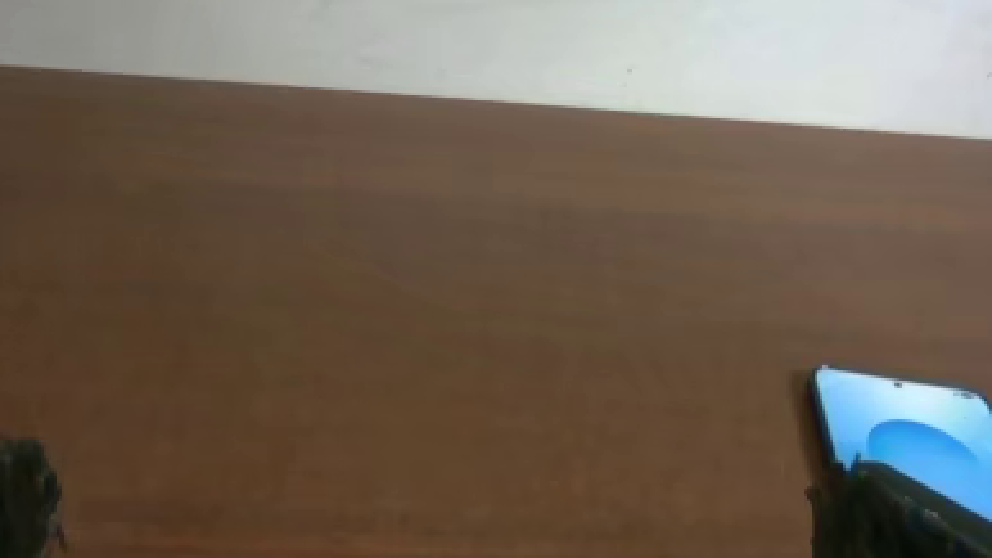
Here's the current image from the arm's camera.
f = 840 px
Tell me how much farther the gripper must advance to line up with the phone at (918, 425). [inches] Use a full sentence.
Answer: The forward offset of the phone at (918, 425) from the gripper's fingertips along the approach axis is 7.9 in.
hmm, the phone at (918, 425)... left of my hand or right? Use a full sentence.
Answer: To grasp the phone at (918, 425), the jaws have to slide right.
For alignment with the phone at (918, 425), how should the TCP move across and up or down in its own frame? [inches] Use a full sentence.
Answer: The alignment correction needed for the phone at (918, 425) in the gripper's own frame is 7.7 in right and 6.4 in down.
